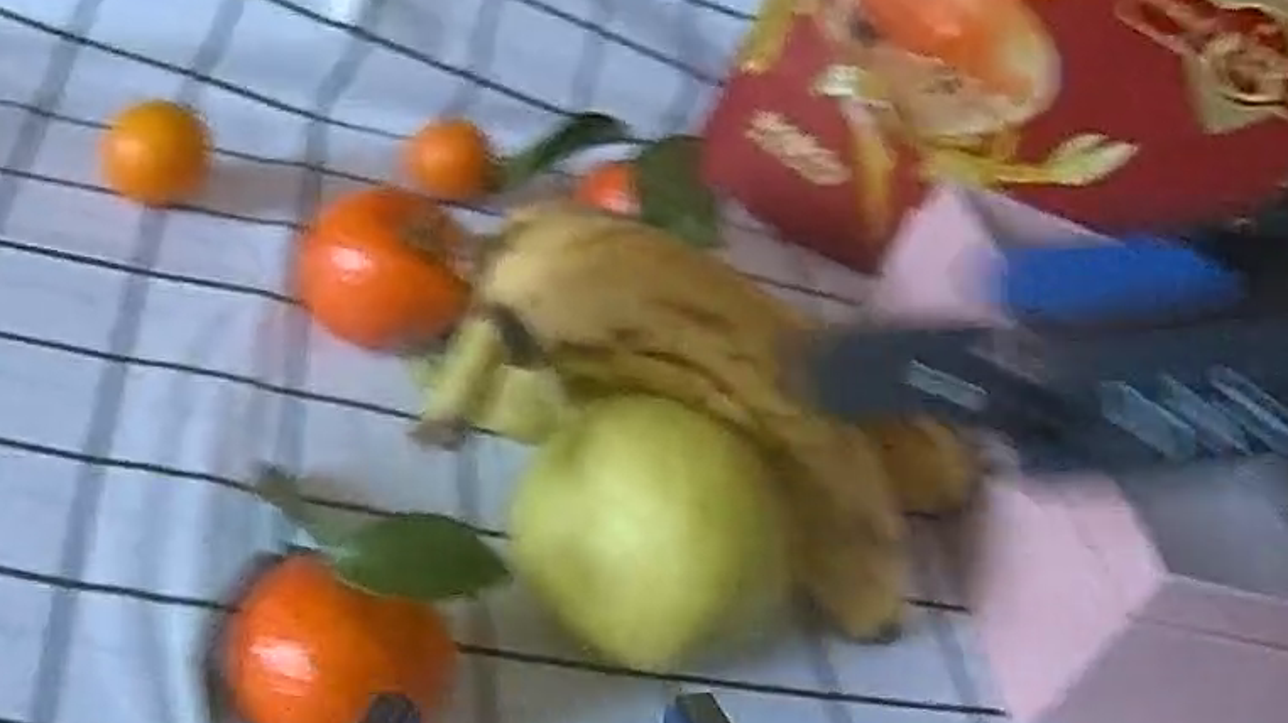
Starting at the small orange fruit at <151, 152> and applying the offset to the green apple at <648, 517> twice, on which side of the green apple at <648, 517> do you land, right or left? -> right
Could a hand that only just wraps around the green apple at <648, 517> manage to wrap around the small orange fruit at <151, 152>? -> yes
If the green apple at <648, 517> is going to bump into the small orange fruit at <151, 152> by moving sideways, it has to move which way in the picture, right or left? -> left
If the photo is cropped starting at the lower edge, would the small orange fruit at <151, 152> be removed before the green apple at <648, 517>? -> no
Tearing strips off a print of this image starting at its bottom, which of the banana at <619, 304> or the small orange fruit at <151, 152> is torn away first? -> the banana
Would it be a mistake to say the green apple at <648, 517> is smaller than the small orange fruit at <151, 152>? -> yes
